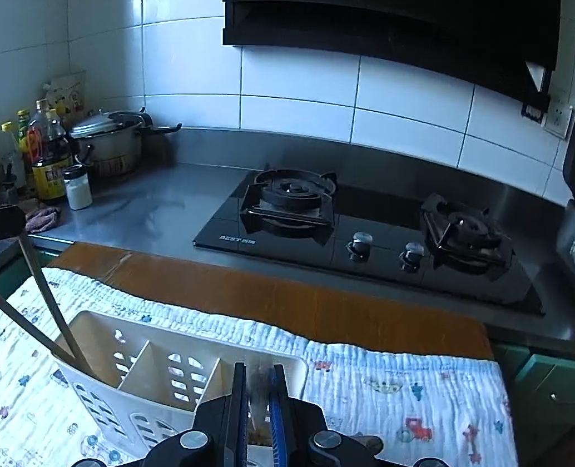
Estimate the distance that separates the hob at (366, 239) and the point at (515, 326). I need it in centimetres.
34.3 cm
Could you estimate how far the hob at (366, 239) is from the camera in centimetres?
66.2 cm
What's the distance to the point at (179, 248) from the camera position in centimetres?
63.3 cm
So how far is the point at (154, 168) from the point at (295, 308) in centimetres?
75.0 cm
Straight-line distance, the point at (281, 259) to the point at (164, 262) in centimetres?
21.2 cm
